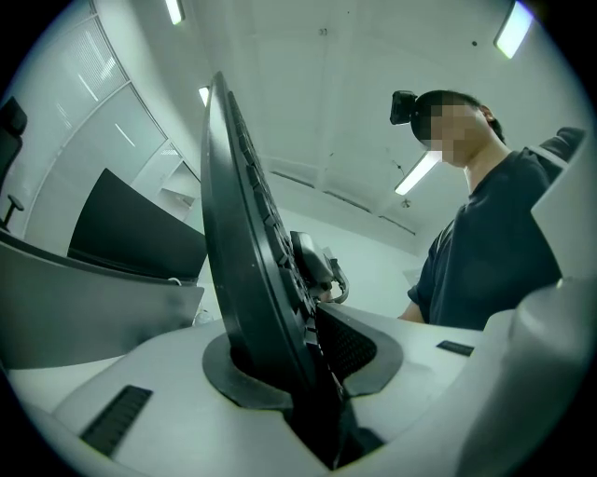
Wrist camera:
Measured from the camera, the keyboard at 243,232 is 0.056 metres away.
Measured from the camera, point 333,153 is 2.408 metres away.
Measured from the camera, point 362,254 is 2.864 metres away.
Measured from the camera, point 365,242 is 2.970 metres away.
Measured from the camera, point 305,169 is 3.029 metres away.
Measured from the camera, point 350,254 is 2.833 metres away.
